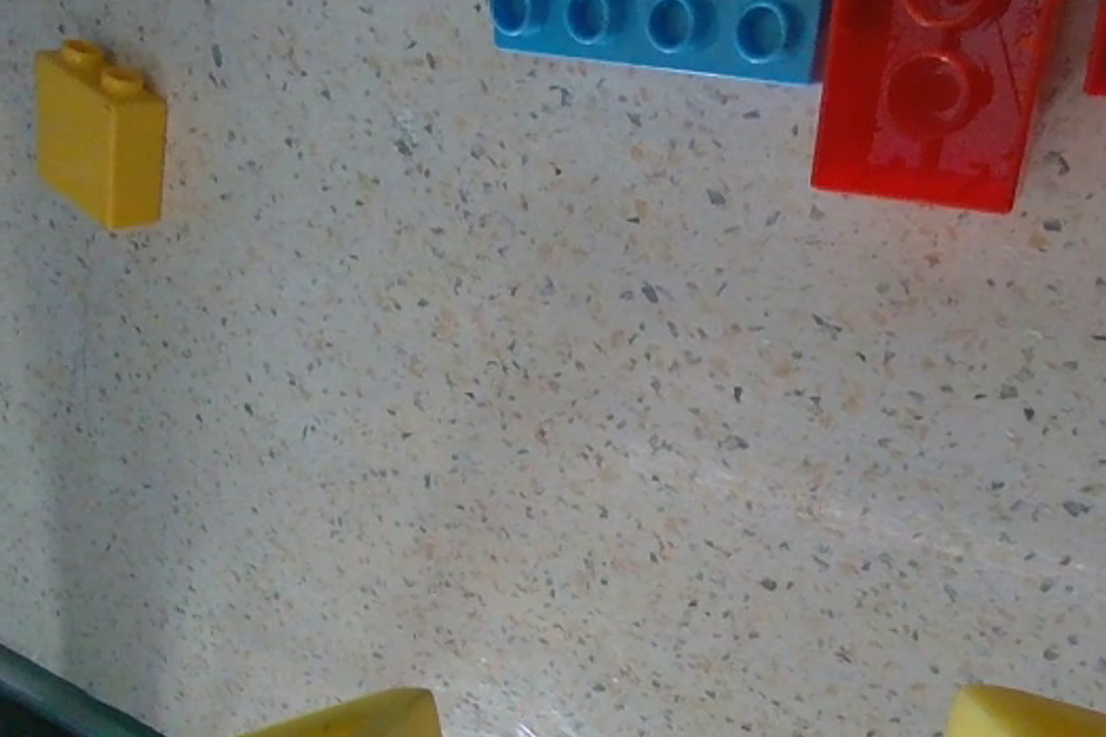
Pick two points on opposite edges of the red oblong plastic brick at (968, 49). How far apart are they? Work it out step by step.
Real size ~ 3.2 cm
Opposite edges: (830, 30), (1046, 60)
Apparent size = sqrt((1046 - 830)**2 + (60 - 30)**2) = 218 px
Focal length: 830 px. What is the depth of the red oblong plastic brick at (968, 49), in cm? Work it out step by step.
Depth = focal length * real size / apparent size = 830 * 3.2 / 218 = 12.2 cm
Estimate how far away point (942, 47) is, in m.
0.121
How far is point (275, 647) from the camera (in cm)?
30.9
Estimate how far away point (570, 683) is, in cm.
24.3
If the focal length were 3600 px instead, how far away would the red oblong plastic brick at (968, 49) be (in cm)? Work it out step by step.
Depth = focal length * real size / apparent size = 3600 * 3.2 / 218 = 52.8 cm
